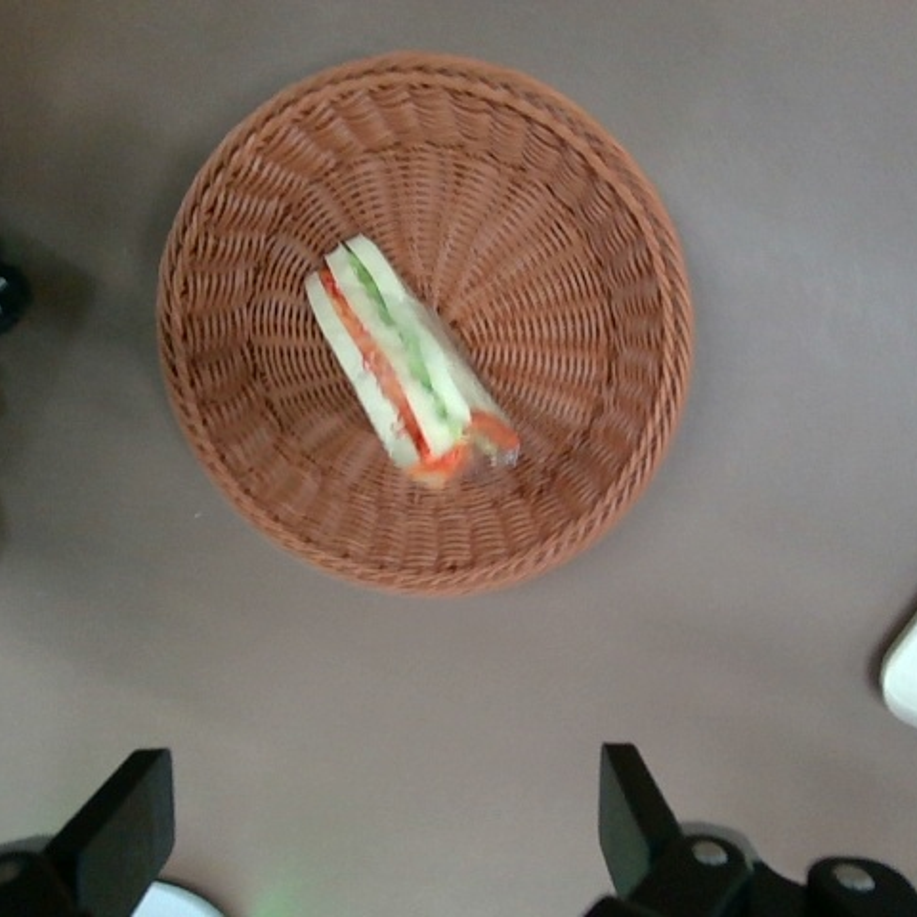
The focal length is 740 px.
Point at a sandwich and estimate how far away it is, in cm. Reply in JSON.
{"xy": [411, 365], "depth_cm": 36.6}
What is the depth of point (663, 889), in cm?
9.5
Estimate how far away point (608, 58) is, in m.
0.405
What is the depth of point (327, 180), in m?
0.416
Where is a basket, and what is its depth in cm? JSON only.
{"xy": [258, 191], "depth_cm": 40.0}
